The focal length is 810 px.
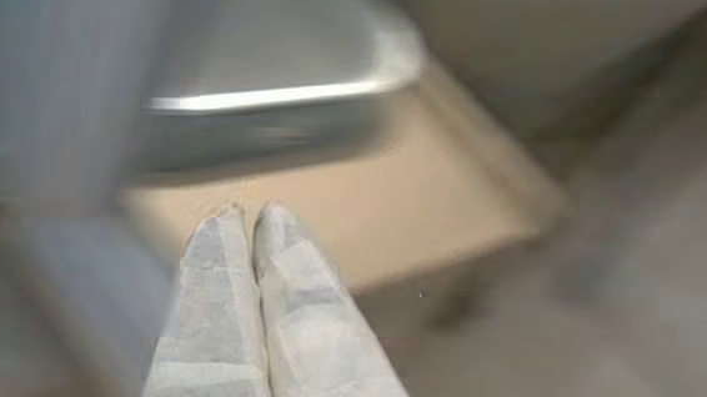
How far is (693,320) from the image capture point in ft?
6.133

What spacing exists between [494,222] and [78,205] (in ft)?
1.356

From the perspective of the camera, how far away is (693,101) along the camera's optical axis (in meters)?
1.745

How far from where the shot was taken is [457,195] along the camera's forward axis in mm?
753

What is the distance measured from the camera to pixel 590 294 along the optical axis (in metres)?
2.011

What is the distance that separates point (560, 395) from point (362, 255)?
1.375m

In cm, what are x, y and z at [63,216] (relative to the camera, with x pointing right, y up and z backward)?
(-15.8, -0.9, -42.9)

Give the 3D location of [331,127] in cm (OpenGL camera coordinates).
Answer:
(-2.1, 5.9, -71.7)

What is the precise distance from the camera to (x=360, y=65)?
74.3 cm

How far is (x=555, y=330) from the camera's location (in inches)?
78.91

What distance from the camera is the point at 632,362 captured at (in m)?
2.020

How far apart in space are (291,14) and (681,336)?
1.406m

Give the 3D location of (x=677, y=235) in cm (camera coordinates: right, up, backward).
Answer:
(64.5, -8.3, -183.7)

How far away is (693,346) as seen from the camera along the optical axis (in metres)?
1.886

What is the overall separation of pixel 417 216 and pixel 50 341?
1.133ft

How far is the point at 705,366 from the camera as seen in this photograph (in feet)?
6.170
